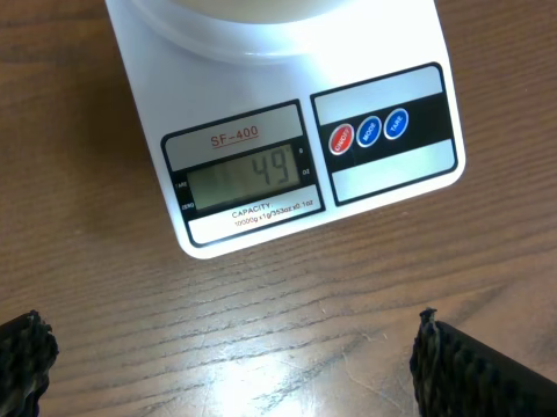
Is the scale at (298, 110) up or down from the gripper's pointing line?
up

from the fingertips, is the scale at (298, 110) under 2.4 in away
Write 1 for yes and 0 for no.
0

